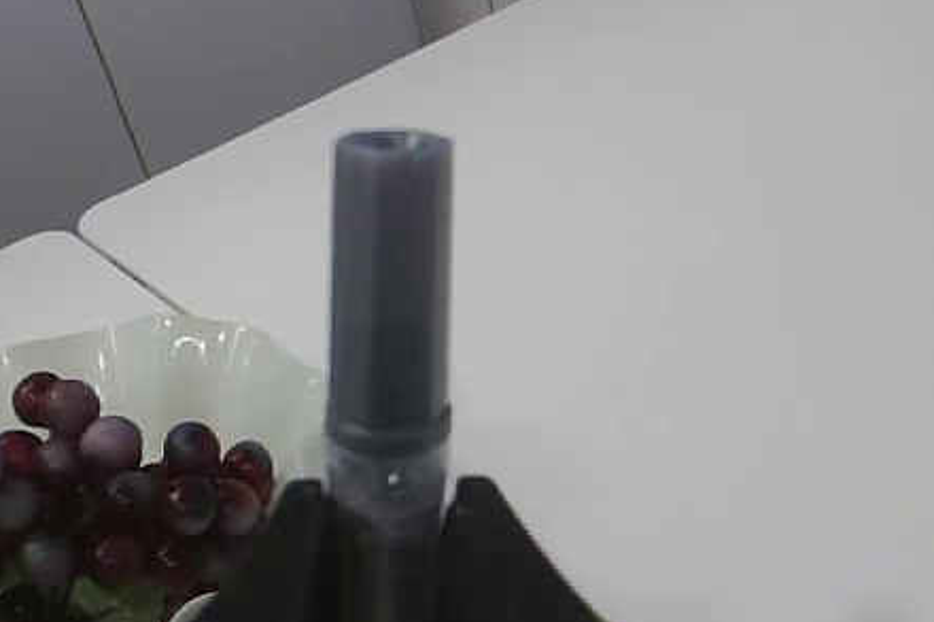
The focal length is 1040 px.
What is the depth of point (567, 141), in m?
0.666
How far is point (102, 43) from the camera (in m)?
1.078
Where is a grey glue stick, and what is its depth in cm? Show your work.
Pixel: (389, 287)
Edge pixels: (323, 483), (446, 487)
Size in pixels = sqrt((446 - 323)^2 + (487 - 483)^2) = 123 px
True size: about 1.3 cm
Distance = focal length * true size / size in pixels = 1040 * 1.3 / 123 = 11.0 cm
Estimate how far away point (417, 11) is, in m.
1.348
